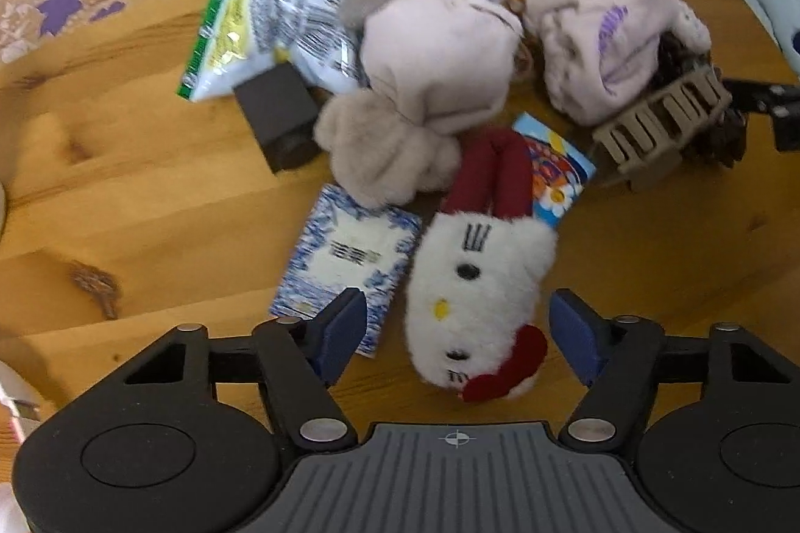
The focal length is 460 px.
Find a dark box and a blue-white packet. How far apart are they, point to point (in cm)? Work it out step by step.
Dark box: at (277, 114), depth ≈ 20.6 cm
Blue-white packet: at (350, 260), depth ≈ 20.0 cm
Offset in the image plane ≈ 7.9 cm
Depth offset = 20.6 - 20.0 = 0.6 cm
Straight-line distance = √(offset in the image plane² + depth offset²) = √(7.9² + 0.6²) = 7.9 cm
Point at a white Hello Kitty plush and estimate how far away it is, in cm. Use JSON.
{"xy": [478, 303], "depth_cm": 15.5}
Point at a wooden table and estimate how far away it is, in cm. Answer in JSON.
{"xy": [125, 181], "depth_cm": 22.3}
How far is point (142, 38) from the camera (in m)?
0.239
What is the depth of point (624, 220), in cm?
25.3
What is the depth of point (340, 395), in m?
0.199
